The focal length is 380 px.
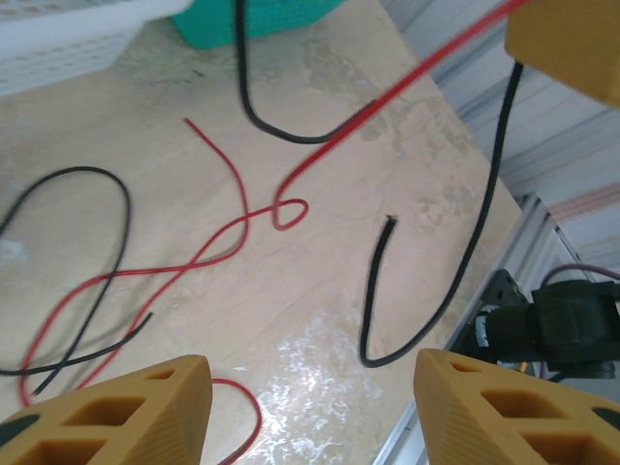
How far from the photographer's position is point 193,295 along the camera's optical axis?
0.29 meters

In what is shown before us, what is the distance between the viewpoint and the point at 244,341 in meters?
0.30

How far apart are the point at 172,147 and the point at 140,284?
0.12 meters

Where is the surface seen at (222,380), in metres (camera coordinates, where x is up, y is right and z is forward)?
(-0.110, -0.062, 0.277)

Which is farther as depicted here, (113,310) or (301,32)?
(301,32)

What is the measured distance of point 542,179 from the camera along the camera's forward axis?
62.1 cm

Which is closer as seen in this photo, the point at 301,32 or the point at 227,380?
the point at 227,380

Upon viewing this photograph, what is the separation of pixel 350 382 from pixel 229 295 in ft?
0.44

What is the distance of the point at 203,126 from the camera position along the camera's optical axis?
0.34m

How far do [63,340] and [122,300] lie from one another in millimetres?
42

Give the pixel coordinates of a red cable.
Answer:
[208,254]

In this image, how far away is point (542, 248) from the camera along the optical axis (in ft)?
1.95

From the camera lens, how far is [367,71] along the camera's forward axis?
1.641ft

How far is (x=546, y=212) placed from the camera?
639mm

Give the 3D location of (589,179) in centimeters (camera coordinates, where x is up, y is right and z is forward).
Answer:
(7.8, 44.0, 58.0)

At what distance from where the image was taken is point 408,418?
0.36 metres

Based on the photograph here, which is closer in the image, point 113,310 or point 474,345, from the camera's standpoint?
point 113,310

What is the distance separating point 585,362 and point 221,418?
32.0cm
